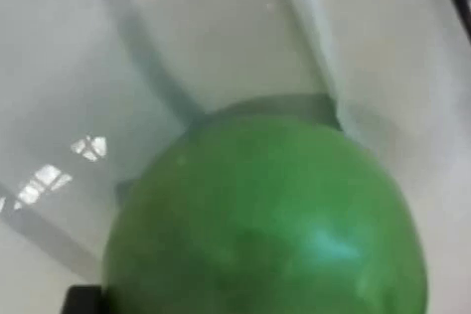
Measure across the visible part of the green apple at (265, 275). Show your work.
Physical span ≈ 6.6 cm
Endpoints: (105, 268), (425, 283)
Apparent span = √((425 - 105)² + (283 - 268)²) = 320 px
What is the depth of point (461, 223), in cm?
19.7
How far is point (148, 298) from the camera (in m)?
0.147
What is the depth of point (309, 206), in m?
0.139
